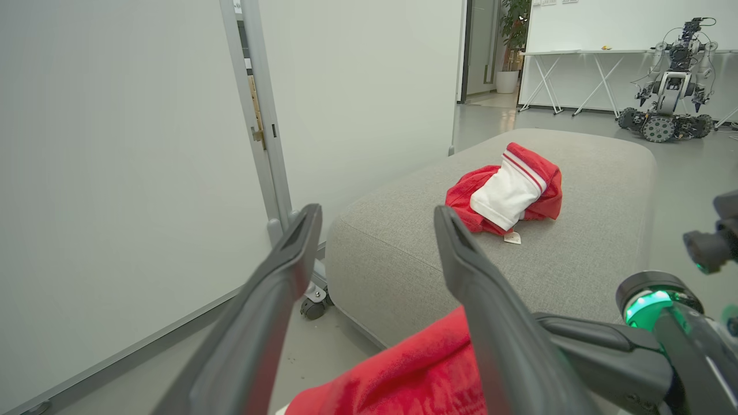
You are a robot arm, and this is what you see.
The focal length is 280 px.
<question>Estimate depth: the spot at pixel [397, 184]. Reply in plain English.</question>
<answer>I'd estimate 27.2 in.</answer>
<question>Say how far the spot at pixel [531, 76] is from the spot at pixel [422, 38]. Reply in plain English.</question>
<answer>The distance is about 128.2 in.</answer>
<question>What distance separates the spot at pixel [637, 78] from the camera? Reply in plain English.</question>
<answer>108.8 in, roughly.</answer>
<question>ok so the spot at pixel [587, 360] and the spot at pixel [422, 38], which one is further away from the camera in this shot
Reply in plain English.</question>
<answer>Looks like the spot at pixel [422, 38].</answer>
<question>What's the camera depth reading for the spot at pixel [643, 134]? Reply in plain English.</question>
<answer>Approximately 88.5 in.</answer>
